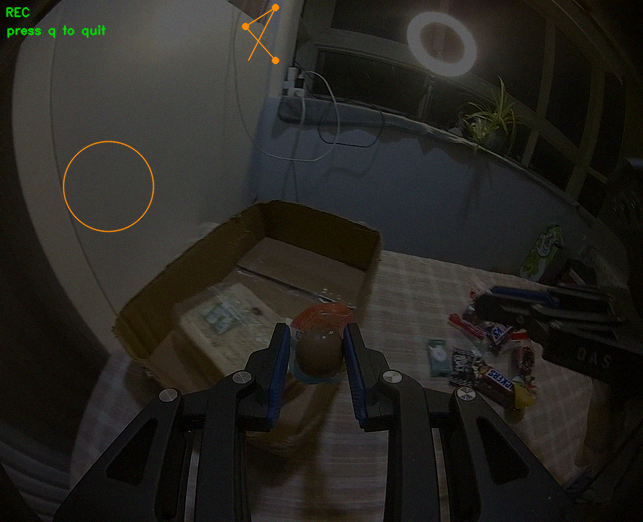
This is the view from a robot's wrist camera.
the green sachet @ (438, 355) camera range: 23.5 cm
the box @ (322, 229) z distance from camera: 32.3 cm
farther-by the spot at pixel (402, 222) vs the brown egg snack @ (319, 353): 67.8 cm
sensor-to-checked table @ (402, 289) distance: 31.7 cm
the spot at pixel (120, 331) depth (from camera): 14.5 cm
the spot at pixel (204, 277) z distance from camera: 24.8 cm
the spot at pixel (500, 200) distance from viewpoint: 68.5 cm
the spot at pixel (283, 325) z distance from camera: 11.7 cm
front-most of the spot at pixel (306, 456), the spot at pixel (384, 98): The spot at pixel (306, 456)
